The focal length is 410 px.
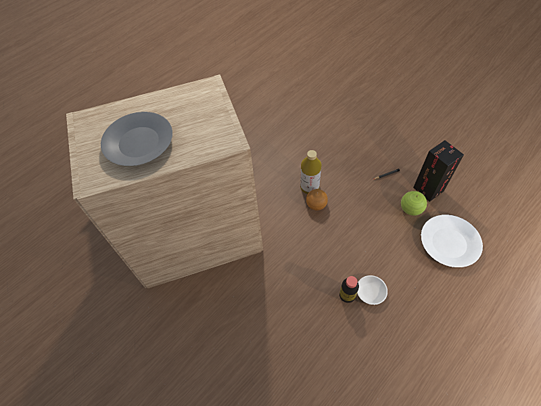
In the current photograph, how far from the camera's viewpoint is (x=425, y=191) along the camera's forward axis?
1396 millimetres

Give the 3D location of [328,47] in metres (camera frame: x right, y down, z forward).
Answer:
(0.266, -0.710, 1.878)

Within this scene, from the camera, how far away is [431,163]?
129.7 centimetres

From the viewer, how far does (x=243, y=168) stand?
0.954 m

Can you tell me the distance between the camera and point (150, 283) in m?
1.261

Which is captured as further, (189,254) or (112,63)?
(112,63)

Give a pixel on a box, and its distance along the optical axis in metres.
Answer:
(437, 170), 1.287 metres

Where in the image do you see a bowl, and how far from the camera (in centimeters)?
(372, 289), 124.2 centimeters

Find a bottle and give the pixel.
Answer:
(349,289)

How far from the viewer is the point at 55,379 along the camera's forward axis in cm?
114.5

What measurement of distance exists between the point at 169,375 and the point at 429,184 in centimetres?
99.0

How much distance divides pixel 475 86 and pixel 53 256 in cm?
172.6

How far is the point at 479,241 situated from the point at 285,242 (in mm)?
612

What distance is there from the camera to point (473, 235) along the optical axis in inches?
51.74

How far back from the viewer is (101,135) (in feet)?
3.130

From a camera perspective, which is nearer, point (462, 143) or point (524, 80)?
point (462, 143)

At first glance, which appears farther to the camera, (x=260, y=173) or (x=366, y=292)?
(x=260, y=173)

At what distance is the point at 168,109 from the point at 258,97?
787 mm

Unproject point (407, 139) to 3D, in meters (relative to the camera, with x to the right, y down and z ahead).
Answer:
(0.519, -0.242, 1.562)

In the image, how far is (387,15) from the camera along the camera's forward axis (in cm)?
198.6
